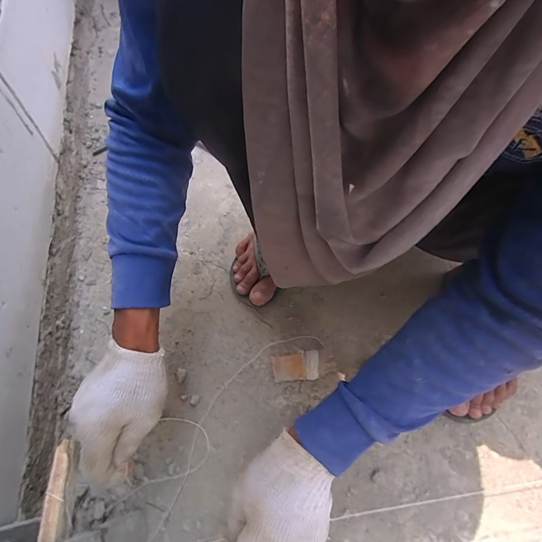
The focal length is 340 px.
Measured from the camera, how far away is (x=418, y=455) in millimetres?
477

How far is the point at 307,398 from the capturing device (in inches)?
20.31

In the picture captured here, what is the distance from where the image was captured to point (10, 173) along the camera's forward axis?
484 mm

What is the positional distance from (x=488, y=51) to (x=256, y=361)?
1.561ft

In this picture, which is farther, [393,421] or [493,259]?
[393,421]

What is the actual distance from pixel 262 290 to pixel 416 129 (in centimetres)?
40.8

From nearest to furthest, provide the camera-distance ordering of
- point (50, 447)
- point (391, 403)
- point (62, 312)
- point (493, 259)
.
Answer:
point (493, 259), point (391, 403), point (50, 447), point (62, 312)

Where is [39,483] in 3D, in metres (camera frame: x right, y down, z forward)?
(-0.294, 0.270, 0.427)

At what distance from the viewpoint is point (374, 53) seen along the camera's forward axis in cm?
17.1

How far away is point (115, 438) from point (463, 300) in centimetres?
35.9

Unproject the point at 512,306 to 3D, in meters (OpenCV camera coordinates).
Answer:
(0.183, 0.027, 0.255)

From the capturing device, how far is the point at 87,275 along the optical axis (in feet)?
1.994

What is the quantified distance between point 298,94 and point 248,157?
2.57 inches

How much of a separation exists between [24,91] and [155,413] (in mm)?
567

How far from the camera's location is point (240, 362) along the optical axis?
536 millimetres

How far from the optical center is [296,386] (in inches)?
20.55

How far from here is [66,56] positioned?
766mm

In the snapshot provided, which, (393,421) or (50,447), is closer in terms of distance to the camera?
(393,421)

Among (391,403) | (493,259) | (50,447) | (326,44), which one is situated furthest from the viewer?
(50,447)

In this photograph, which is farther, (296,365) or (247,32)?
(296,365)

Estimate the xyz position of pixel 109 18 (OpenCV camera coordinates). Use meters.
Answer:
(-0.468, -0.732, 0.973)

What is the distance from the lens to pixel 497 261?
0.261 metres

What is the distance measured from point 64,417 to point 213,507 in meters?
0.248
